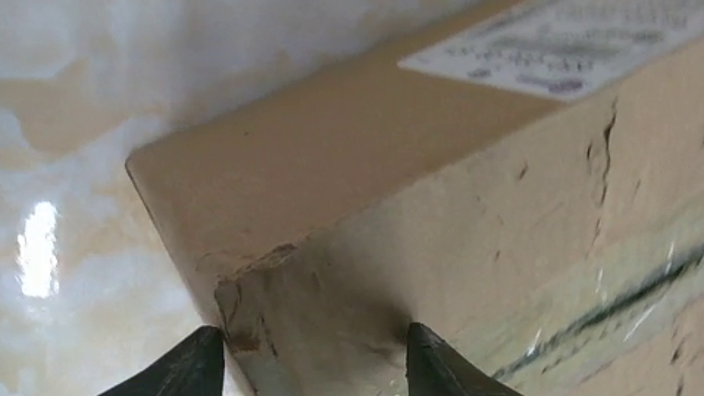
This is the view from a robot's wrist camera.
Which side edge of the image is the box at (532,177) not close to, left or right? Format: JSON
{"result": "left"}
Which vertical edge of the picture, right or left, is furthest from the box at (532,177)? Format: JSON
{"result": "left"}
